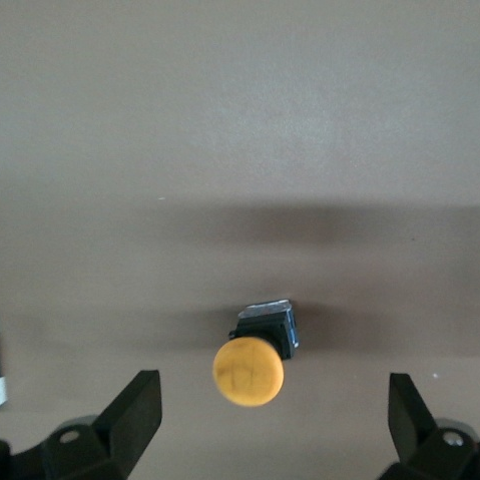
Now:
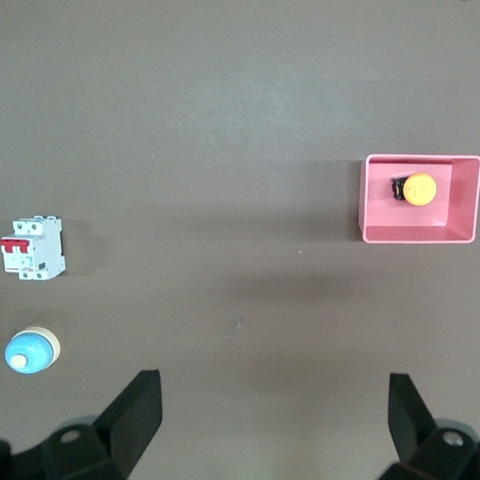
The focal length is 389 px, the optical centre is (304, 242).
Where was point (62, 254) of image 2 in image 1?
out of view
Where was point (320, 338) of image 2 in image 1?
out of view
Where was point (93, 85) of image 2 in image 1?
[50, 63]
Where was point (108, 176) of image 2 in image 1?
[80, 236]
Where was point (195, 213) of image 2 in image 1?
[242, 305]
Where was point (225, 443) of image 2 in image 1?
out of view
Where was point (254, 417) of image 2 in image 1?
out of view
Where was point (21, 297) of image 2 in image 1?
out of view
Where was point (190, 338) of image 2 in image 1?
out of view
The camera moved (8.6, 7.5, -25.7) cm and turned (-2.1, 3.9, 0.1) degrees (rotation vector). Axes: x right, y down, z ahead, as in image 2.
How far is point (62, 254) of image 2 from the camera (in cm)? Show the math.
Match in image 1: out of view, so can't triangulate
Estimated depth ≈ 53.8 cm
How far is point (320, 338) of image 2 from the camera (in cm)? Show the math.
Match in image 1: out of view, so can't triangulate
Estimated depth ≈ 58.8 cm
